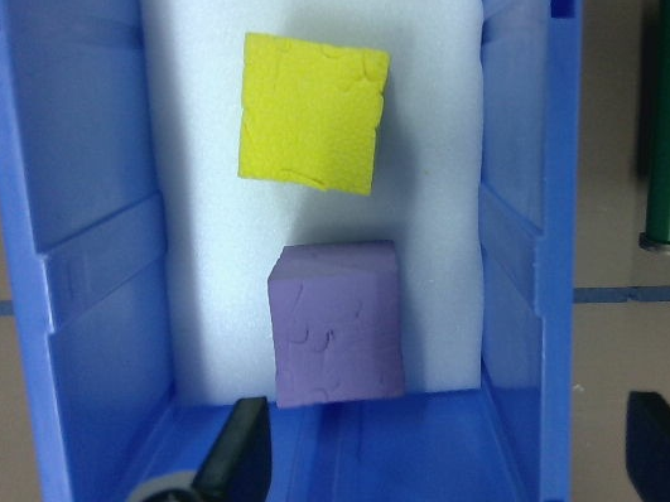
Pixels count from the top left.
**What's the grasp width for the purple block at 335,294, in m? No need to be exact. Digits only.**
0.06

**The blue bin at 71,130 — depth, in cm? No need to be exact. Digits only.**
23

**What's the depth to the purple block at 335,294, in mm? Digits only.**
259

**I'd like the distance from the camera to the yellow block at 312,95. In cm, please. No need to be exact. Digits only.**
24

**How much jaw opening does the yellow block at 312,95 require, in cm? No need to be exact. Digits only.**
6

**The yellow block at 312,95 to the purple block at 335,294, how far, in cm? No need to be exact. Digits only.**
9

